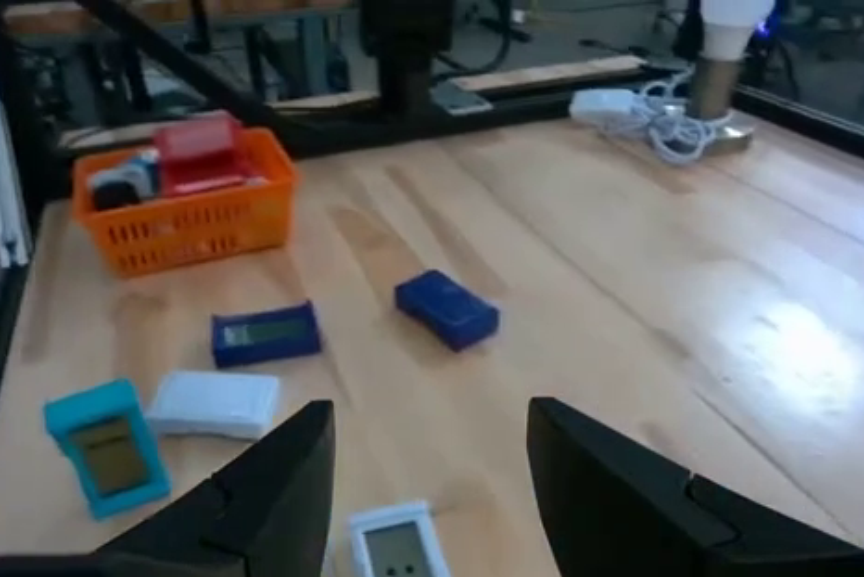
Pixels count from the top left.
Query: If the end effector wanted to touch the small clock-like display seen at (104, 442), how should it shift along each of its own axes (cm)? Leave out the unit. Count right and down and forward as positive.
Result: [-13, +8, +12]
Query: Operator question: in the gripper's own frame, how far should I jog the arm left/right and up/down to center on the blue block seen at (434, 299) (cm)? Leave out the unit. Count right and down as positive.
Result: [+2, +6]
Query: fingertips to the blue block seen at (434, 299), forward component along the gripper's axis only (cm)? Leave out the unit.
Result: 26
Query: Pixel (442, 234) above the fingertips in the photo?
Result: yes
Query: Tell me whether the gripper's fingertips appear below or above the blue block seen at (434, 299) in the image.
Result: below
